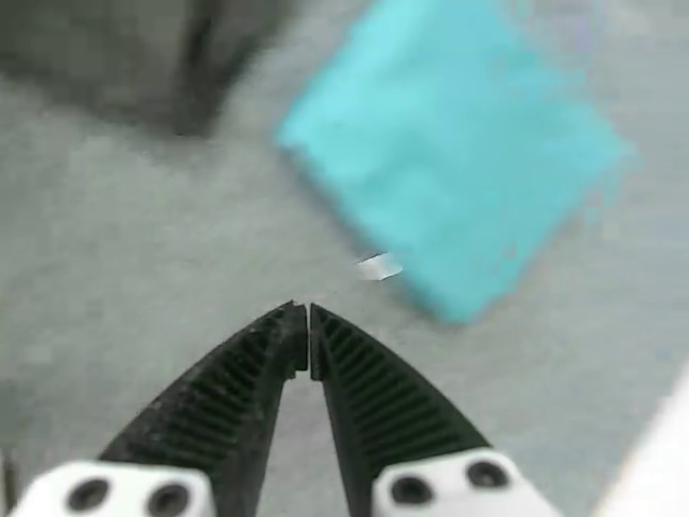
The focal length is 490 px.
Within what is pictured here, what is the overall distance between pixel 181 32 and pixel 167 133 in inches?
1.76

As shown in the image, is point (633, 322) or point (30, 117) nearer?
point (30, 117)

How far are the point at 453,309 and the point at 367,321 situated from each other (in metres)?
0.05

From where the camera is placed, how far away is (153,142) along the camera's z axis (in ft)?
0.75

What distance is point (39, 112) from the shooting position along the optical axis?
0.21 meters

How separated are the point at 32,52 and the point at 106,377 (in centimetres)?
15.2

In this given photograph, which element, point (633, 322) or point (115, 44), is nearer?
point (115, 44)

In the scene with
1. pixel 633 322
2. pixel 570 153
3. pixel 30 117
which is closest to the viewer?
pixel 30 117

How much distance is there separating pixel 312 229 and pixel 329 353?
0.15 metres

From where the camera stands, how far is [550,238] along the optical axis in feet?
1.06

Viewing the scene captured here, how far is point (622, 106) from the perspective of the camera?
0.32 metres

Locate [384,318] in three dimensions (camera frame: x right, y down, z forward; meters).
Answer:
(0.028, 0.039, 0.294)

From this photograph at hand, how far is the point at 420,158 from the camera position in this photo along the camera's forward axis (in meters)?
0.25

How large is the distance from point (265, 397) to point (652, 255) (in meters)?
0.36

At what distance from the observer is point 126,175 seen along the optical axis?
22.7 centimetres

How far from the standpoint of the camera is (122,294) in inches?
9.40

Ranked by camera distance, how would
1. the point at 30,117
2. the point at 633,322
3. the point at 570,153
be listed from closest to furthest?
the point at 30,117 < the point at 570,153 < the point at 633,322

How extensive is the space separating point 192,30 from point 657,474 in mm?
494

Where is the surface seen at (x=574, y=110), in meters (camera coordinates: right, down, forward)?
(0.131, -0.080, 0.273)

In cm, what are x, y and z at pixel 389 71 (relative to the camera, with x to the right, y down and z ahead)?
(2.4, -8.7, 23.5)

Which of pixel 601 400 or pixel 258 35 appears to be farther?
pixel 601 400

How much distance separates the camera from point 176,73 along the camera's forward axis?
22.5 centimetres

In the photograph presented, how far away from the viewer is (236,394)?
9.8 centimetres
